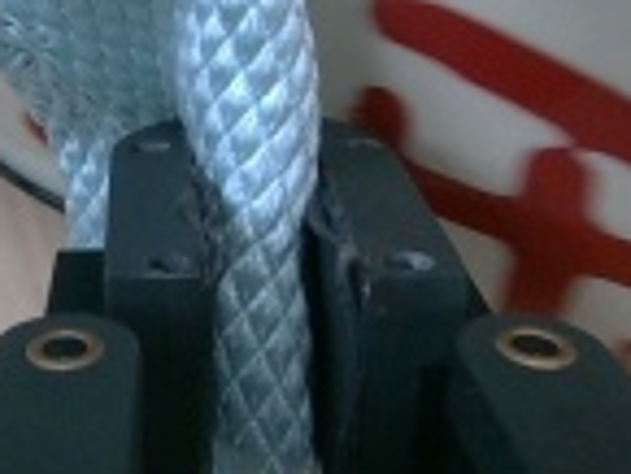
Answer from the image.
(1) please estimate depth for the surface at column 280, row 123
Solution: about 8.9cm
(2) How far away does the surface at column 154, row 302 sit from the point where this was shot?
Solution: about 7.6cm
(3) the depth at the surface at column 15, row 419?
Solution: about 6.3cm
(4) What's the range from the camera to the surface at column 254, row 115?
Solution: about 8.9cm
